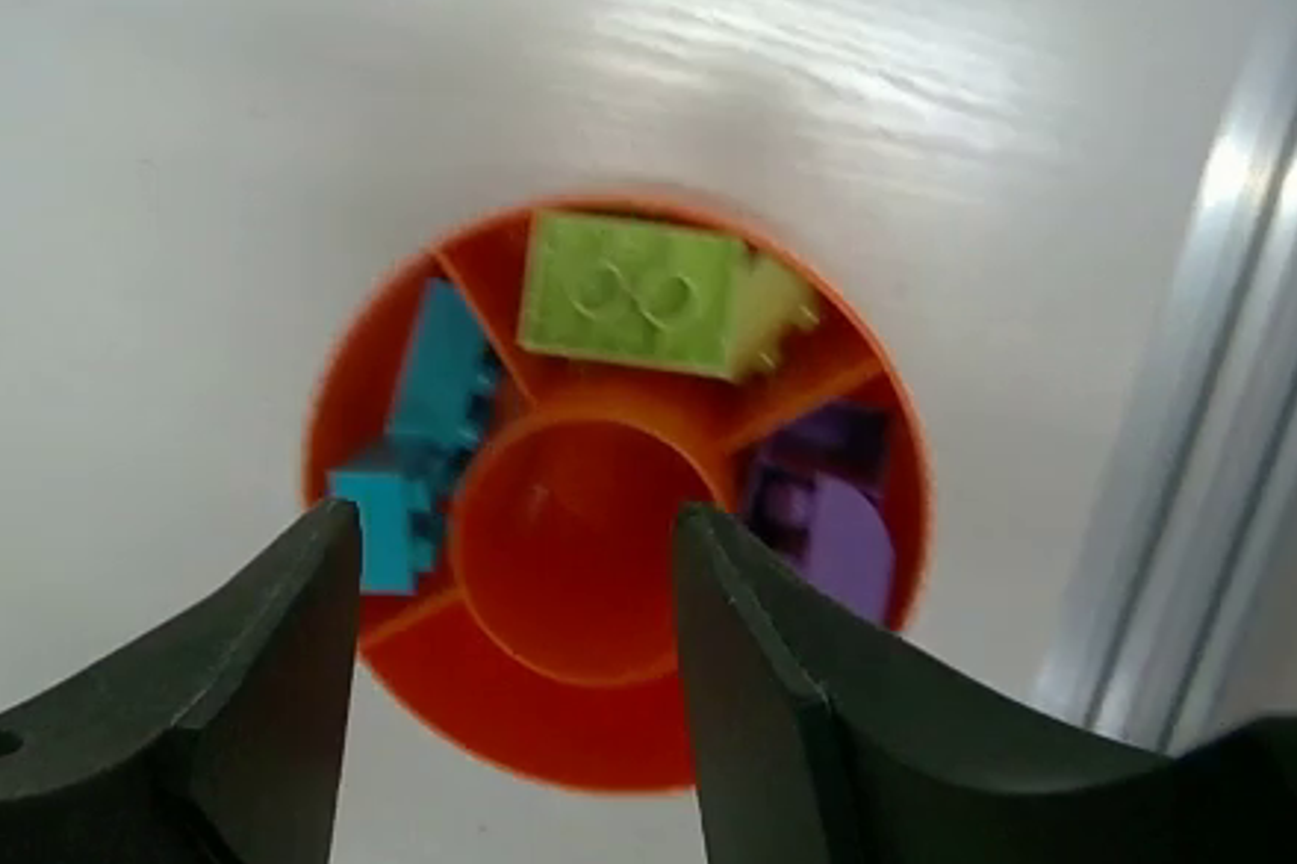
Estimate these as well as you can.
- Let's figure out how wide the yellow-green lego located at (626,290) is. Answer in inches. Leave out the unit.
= 1.2
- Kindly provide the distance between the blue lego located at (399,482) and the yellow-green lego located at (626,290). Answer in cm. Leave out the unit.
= 7.3
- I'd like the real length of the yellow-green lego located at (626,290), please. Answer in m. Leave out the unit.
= 0.071
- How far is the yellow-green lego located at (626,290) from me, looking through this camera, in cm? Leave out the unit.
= 26.2
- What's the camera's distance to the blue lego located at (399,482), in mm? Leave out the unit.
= 283
